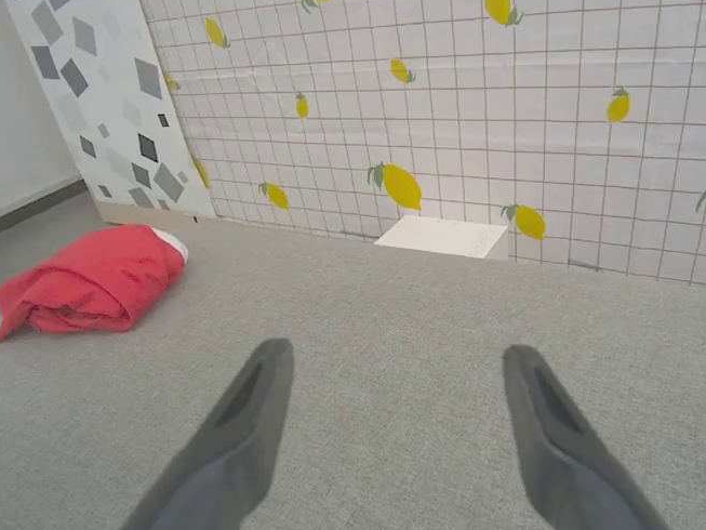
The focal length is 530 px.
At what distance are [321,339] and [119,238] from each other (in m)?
0.22

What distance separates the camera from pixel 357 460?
0.912 feet

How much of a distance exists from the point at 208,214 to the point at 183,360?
110.4cm

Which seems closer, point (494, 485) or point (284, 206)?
point (494, 485)

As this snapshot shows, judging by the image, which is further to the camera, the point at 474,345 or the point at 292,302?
the point at 292,302

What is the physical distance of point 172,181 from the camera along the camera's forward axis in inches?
56.77

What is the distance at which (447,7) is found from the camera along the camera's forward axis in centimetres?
84.1

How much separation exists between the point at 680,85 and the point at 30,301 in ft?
2.65

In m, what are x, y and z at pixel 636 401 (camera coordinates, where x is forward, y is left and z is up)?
(0.279, -0.156, -0.075)

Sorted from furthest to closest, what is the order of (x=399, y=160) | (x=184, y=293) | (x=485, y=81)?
1. (x=399, y=160)
2. (x=485, y=81)
3. (x=184, y=293)

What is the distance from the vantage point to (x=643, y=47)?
72.0cm

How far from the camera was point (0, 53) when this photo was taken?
182.1cm

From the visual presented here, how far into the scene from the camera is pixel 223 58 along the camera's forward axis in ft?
3.73

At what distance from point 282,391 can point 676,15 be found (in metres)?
0.81

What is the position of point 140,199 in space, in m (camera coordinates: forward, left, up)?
(1.579, 0.606, 0.185)

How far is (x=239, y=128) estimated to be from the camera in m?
1.21

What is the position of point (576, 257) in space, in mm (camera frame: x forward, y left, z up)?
(912, -391, 12)

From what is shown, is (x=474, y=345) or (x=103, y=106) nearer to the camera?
(x=474, y=345)

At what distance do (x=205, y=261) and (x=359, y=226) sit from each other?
0.64 m

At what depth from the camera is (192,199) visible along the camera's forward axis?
4.707 feet

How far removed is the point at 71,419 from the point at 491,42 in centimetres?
76.0

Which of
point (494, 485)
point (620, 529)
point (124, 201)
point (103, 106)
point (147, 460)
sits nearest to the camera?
point (620, 529)

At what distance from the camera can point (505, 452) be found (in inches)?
10.41
